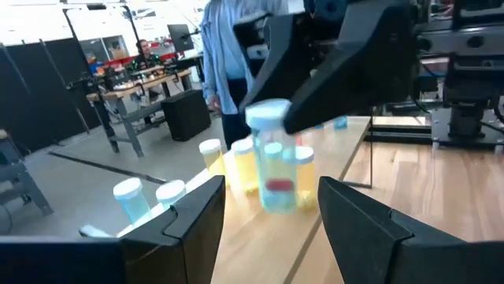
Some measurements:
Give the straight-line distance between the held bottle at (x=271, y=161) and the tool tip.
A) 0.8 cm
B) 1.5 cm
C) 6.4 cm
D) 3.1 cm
D) 3.1 cm
